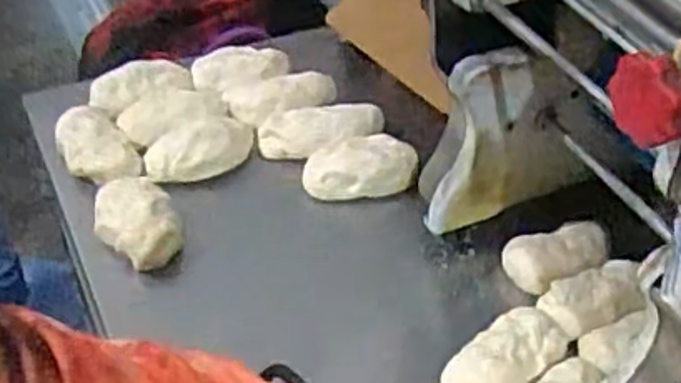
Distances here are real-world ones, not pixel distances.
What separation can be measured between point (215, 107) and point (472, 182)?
266 mm

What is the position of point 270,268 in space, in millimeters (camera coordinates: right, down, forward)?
(-64, 70, 855)

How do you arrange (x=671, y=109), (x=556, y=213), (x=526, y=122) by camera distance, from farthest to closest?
(x=556, y=213), (x=526, y=122), (x=671, y=109)

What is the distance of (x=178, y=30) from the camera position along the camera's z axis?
1.392 m

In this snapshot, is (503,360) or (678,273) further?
(503,360)

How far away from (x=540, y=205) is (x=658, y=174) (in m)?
0.326

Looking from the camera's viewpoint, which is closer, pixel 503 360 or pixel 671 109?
pixel 671 109

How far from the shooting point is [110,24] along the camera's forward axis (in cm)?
141.6

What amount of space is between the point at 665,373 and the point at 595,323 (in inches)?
5.12

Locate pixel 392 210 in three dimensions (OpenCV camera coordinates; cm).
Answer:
(4.6, 1.7, 83.4)

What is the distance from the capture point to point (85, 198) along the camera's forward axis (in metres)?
0.850

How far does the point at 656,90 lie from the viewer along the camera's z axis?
1.420ft

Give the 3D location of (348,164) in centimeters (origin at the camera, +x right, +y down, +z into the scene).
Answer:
(0.7, -2.4, 83.4)

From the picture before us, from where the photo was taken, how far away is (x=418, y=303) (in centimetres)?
80.5

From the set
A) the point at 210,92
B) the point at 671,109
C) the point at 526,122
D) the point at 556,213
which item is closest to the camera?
the point at 671,109

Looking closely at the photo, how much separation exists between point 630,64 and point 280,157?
1.554ft

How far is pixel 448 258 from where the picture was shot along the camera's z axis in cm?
81.0

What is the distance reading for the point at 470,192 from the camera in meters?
0.790

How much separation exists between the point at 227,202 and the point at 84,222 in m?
0.133

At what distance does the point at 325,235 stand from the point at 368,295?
6.9 cm

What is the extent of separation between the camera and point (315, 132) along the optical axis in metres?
0.875

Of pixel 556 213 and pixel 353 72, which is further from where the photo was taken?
pixel 353 72

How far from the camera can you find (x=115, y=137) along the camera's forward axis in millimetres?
852
